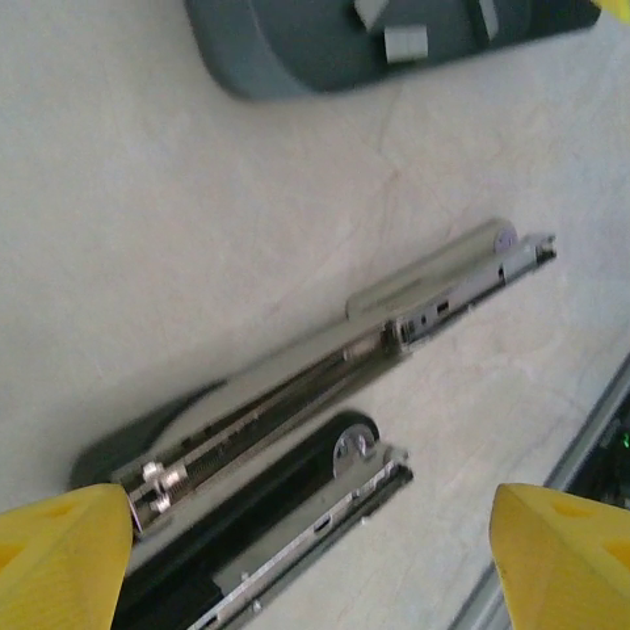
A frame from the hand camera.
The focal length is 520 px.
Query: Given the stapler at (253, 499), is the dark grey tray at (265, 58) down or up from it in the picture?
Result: up
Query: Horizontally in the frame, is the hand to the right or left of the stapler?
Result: right
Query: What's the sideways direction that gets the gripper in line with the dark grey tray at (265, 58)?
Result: left
